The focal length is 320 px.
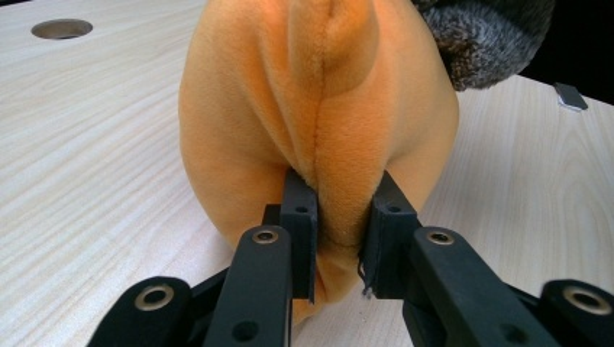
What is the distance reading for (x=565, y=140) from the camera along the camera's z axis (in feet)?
0.877

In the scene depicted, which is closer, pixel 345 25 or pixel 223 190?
pixel 345 25

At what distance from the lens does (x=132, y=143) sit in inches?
8.00

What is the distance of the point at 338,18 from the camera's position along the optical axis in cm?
6.4

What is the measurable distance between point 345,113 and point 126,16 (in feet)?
1.220

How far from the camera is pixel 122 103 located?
0.232m

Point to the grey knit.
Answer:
(485, 36)

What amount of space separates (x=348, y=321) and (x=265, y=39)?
0.122 m

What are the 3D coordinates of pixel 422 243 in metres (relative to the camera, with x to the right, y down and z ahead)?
(0.025, 0.015, 0.069)

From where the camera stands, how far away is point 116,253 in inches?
5.89

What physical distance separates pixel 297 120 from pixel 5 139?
219mm

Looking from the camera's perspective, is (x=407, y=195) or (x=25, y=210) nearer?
(x=407, y=195)

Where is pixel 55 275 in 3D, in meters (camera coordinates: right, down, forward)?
(-0.112, 0.046, 0.139)

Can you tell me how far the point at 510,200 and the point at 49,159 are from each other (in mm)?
290

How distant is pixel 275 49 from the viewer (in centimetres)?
7.1

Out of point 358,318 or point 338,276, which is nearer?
point 338,276

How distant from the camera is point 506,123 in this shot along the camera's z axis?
275 millimetres

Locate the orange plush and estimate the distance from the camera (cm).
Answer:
(312, 87), 7.1 cm

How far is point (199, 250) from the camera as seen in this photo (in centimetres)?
15.6
